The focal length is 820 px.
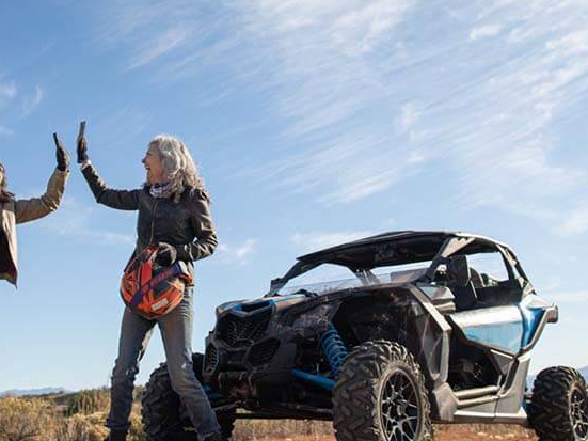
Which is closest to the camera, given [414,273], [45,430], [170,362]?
[170,362]

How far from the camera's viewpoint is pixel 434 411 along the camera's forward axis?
21.4 ft

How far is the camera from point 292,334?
646 centimetres

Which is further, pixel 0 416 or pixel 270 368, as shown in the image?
pixel 0 416

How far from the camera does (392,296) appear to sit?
22.5 feet

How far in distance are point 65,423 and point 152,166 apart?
736 centimetres

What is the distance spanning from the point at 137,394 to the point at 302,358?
1819 cm

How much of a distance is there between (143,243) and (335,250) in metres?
2.66

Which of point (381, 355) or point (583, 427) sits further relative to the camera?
point (583, 427)

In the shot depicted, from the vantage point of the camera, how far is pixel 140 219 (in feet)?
19.9

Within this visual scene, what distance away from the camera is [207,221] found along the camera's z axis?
19.6 feet

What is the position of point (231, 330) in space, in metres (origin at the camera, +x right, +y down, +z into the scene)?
(-0.52, 0.90, 6.69)

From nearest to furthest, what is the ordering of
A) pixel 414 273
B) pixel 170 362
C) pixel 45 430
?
pixel 170 362
pixel 414 273
pixel 45 430

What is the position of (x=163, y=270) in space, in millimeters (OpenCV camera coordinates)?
(-904, 348, 5645)

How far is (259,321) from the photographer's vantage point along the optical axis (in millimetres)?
6621

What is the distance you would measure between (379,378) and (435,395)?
1.03 m

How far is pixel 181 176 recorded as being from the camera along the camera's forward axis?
5.98 meters

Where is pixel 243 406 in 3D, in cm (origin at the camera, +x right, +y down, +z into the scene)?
(-40, 148, 651)

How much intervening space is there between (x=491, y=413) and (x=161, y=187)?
12.1ft

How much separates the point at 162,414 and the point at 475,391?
8.99 feet

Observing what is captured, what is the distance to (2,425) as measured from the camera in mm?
10914

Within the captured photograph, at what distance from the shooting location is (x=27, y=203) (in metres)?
6.35

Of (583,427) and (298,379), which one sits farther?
(583,427)
